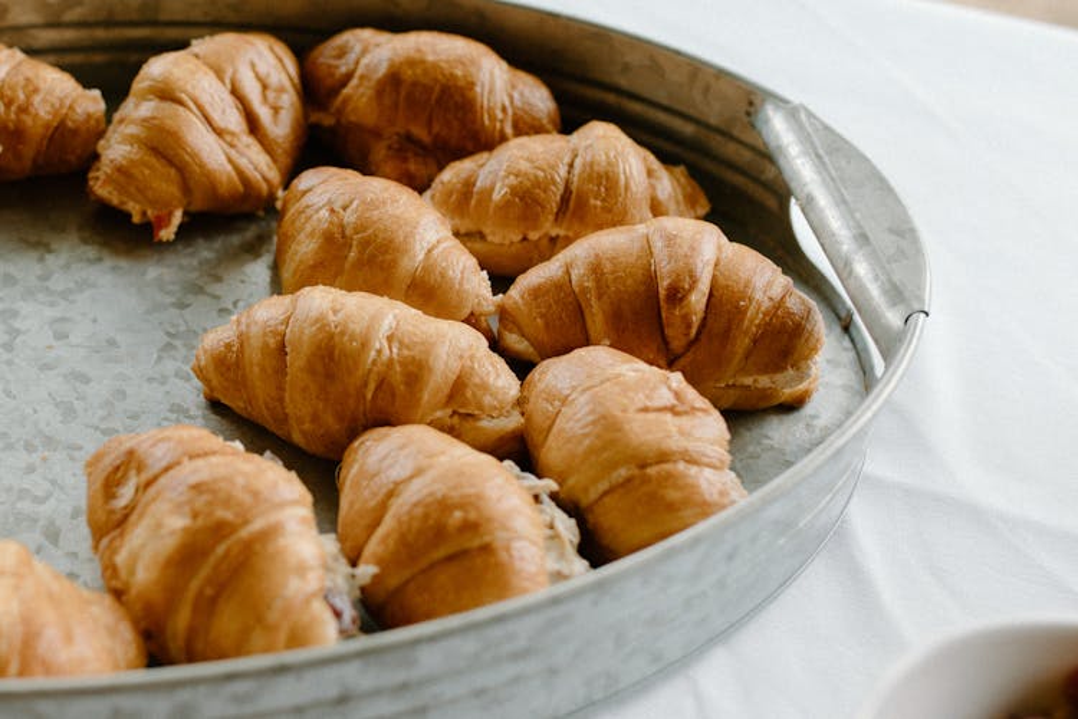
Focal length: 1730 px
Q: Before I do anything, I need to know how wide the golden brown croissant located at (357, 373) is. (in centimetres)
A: 5.0
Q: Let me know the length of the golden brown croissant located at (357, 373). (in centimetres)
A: 9.8
